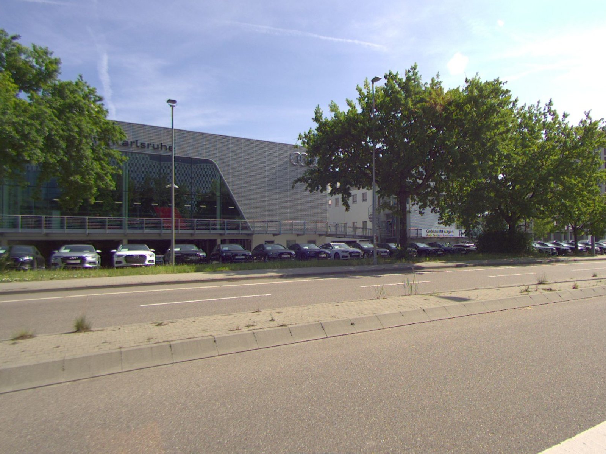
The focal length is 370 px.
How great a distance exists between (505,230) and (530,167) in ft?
22.3

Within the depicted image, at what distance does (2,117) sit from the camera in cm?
1206

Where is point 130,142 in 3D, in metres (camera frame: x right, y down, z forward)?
(-15.03, -7.13, 33.79)

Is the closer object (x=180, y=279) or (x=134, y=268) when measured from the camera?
(x=180, y=279)

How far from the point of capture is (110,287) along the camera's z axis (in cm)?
1200

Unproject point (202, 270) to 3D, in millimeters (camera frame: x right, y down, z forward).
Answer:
(-4248, 1777, 16241)

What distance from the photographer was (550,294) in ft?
25.6

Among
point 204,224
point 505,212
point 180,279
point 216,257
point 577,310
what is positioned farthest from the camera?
point 204,224

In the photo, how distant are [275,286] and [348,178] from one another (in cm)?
1196

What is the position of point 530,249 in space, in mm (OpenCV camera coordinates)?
(18552, 1753, 29206)

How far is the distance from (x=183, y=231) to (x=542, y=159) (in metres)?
31.1

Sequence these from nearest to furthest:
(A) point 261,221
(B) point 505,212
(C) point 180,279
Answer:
(C) point 180,279, (B) point 505,212, (A) point 261,221

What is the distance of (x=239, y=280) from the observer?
13426 millimetres

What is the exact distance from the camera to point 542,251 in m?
28.7

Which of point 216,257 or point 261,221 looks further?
point 261,221

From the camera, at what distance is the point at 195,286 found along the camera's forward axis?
38.7 ft

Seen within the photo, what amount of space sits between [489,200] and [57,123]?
85.4 feet

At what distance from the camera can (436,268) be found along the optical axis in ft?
55.9

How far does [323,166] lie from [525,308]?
17.2m

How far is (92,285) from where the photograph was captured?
1289 cm

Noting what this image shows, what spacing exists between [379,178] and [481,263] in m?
7.37

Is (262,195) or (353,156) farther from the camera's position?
(262,195)

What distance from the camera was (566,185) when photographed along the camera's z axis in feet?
82.1
